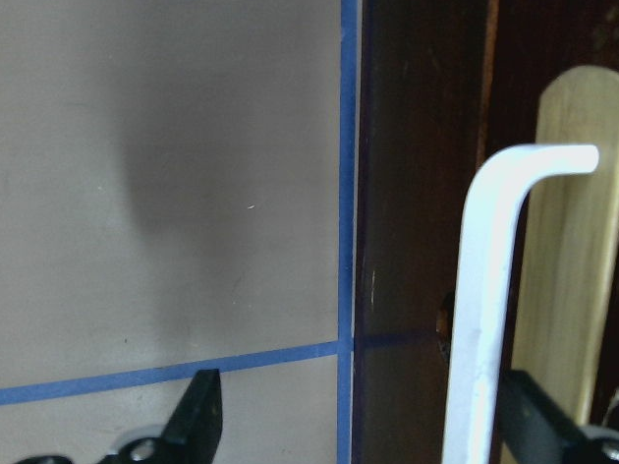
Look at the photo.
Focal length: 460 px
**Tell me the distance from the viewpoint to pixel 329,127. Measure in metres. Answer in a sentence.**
The camera is separated from pixel 329,127 by 0.271 metres.

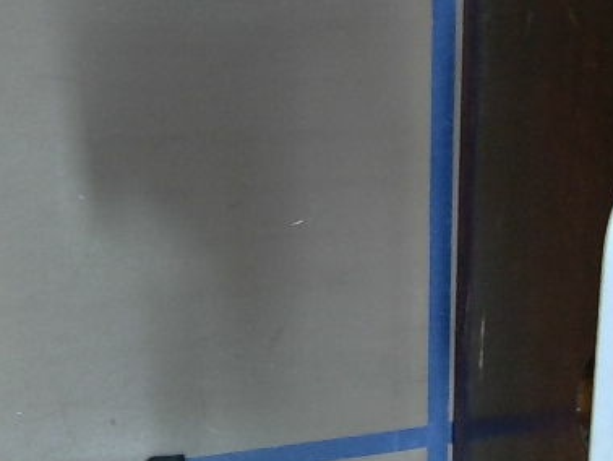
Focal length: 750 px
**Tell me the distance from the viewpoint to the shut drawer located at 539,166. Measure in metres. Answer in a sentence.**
The camera is separated from the shut drawer located at 539,166 by 0.241 metres.

